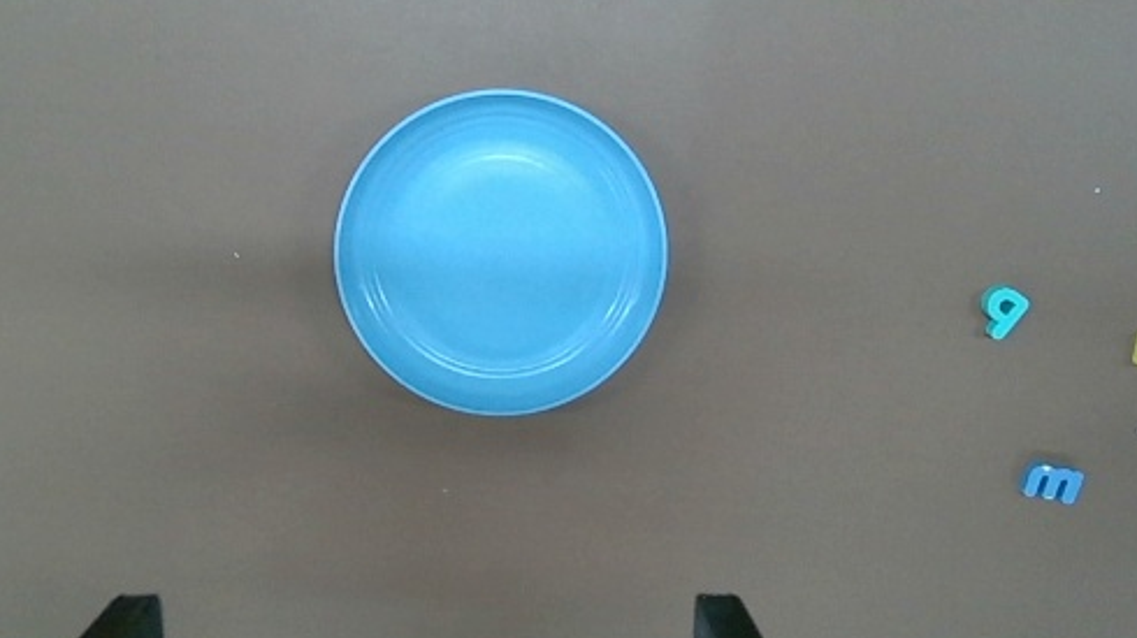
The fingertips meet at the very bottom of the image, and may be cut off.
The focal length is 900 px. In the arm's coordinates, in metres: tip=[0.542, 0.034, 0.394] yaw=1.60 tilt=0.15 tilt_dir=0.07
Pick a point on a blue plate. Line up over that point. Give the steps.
Blue plate: at (502, 254)
Going straight down, the gripper lands at: (465, 221)
Error right in the picture: about 0.021 m
Error up in the picture: about -0.021 m
Picture right, in the arm's axes = (cos(yaw), sin(yaw)) = (cos(1.60), sin(1.60)) = (-0.029, 1.000)
Picture up, in the arm's axes = (-sin(yaw), cos(yaw)) = (-1.000, -0.029)
Move = error right * picture right + error up * picture up = 0.021 * (-0.029, 1.000) + (-0.021) * (-1.000, -0.029) = (0.020, 0.022) m
Goal = tip + move = (0.542, 0.034) + (0.020, 0.022) = (0.562, 0.056) m
Distance to move = sqrt(0.020^2 + 0.022^2) = 0.030 m
Lined up before moving (within 0.02 m)? 0.030 >= 0.02, so no
